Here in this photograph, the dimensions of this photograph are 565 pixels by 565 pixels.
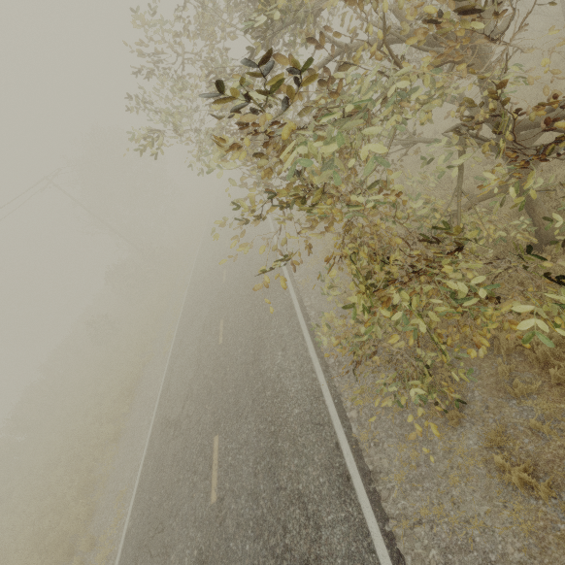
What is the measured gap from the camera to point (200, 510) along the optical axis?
7817mm

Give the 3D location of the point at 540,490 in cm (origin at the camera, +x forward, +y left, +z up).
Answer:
(460, -370, -297)

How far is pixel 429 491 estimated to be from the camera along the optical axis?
5.41 metres

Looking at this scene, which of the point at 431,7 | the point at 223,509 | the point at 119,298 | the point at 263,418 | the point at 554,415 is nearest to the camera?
the point at 431,7

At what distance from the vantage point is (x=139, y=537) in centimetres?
860

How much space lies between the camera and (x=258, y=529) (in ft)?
21.5

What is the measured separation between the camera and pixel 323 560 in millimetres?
5522

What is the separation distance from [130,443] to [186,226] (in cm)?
3039

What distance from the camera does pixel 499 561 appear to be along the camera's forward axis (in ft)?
14.5

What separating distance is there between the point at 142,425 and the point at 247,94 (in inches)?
560

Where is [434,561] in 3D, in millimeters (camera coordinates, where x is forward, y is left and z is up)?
(4814, -2267, -4152)

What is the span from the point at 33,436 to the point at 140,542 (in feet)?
58.3

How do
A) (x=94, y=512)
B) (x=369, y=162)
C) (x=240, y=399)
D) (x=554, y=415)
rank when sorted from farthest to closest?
(x=94, y=512) → (x=240, y=399) → (x=554, y=415) → (x=369, y=162)

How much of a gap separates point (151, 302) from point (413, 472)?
22.3m

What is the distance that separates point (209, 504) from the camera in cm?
776

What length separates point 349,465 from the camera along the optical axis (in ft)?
20.9

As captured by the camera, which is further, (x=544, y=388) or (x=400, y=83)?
(x=544, y=388)

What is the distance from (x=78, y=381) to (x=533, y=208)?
27.0m

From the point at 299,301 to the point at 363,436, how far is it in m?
5.63

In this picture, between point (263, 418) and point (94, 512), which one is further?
point (94, 512)

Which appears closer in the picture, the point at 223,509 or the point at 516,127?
the point at 516,127
